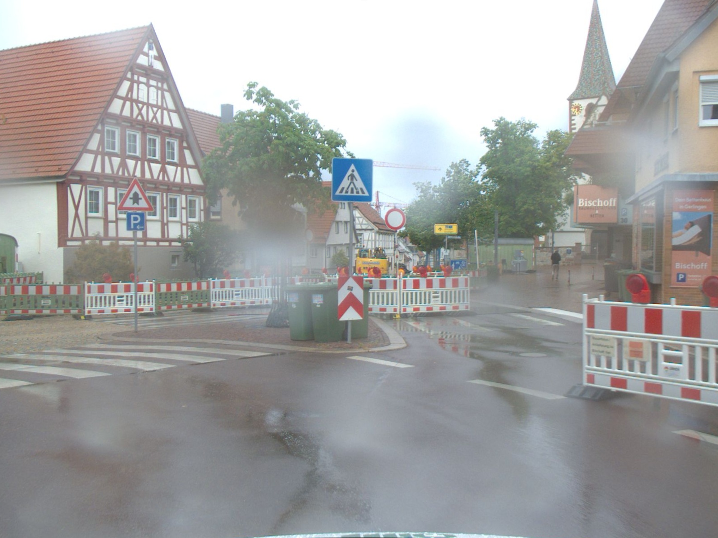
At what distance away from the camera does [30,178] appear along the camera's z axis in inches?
1204

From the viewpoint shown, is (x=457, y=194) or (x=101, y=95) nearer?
(x=101, y=95)

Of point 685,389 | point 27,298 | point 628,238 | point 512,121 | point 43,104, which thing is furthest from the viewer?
point 512,121

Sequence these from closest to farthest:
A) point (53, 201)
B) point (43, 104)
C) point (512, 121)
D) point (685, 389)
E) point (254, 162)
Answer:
point (685, 389), point (254, 162), point (53, 201), point (43, 104), point (512, 121)

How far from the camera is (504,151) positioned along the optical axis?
59.8 m

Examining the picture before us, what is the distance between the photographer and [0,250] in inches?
1138

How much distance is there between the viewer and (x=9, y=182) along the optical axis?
31.4 meters

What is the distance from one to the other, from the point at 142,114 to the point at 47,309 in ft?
46.0

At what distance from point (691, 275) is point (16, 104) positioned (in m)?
30.7

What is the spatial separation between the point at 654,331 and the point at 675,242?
12.2 metres

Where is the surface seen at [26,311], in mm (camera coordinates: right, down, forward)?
(-10129, 1236, 22105)

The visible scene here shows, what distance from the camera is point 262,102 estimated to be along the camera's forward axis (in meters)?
17.9

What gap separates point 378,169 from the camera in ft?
42.6

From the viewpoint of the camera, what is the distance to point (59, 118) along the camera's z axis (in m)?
32.6

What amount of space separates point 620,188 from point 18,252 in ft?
83.9

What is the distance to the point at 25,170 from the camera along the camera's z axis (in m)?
31.3

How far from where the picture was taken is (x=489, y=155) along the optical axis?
198 feet

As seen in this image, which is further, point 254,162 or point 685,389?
point 254,162

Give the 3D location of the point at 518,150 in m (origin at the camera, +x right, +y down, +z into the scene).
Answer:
(13.12, -9.29, 59.63)

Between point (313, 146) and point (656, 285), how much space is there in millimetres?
11181

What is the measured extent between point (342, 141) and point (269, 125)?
2.12 m

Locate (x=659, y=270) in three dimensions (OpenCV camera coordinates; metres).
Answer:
(8.58, 0.03, 20.66)
